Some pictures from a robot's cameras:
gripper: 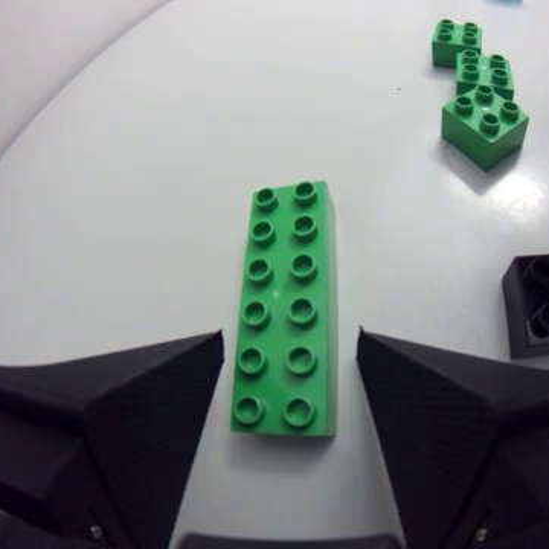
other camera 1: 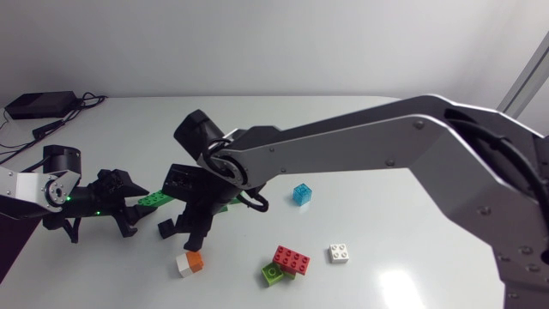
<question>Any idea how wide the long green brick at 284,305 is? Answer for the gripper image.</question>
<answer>1.3 inches</answer>
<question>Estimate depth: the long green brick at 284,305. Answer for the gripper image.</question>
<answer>4.5 inches</answer>
